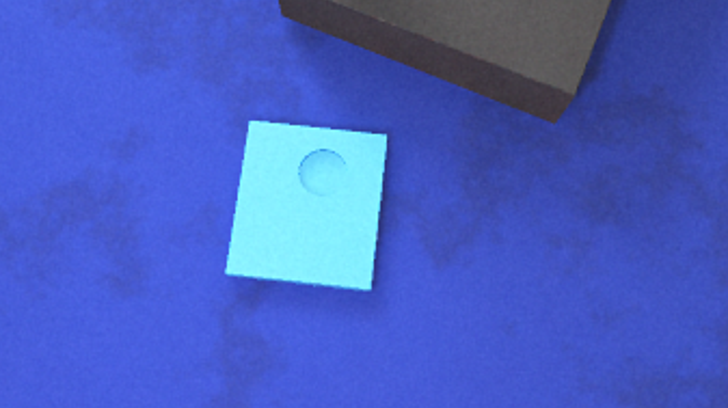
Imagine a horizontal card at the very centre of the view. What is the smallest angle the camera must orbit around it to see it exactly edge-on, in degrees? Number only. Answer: 77
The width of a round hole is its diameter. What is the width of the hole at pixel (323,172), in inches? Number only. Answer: 1.2
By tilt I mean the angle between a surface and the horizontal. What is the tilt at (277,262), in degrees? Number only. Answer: 0
